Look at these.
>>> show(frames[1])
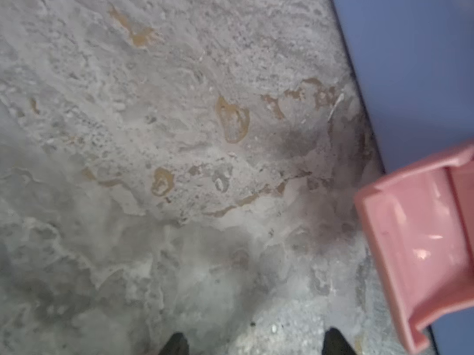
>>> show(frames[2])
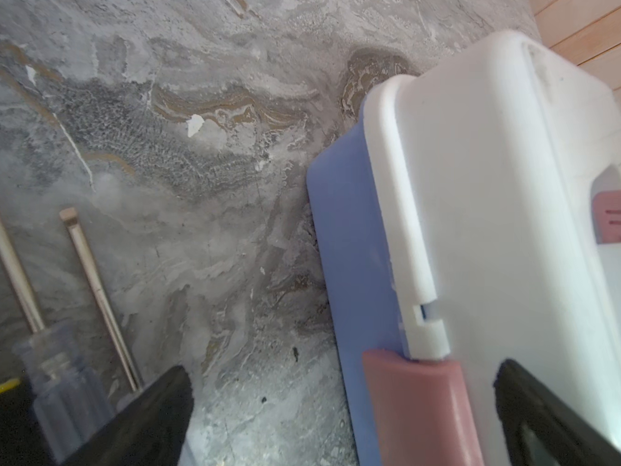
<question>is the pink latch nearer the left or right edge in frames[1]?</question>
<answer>right</answer>
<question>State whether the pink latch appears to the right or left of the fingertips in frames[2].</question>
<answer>right</answer>
